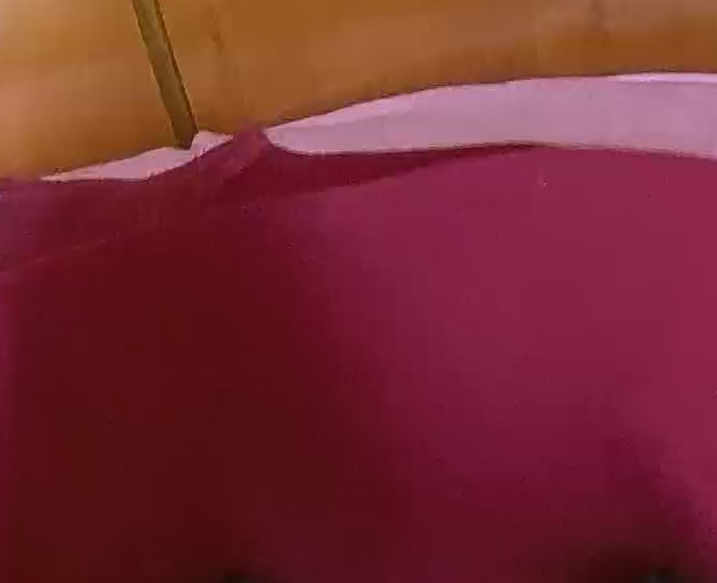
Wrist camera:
Prompt: The surface at (x=115, y=245) to the garment at pixel (x=338, y=368), how far? (Unit: centimetres)
Response: 8.1 centimetres

Prompt: Can you measure the surface at (x=88, y=394) to the surface at (x=149, y=213)? (Unit: centimetres)
Response: 8.4 centimetres

Prompt: Need to know if the surface at (x=488, y=66) is further from the camera than the garment at pixel (x=338, y=368).
Response: yes

Prompt: depth from camera for the surface at (x=552, y=420)
(Unit: centimetres)
Response: 12.1 centimetres

Prompt: is the camera less than 7 centimetres away from the surface at (x=519, y=214)
Response: no

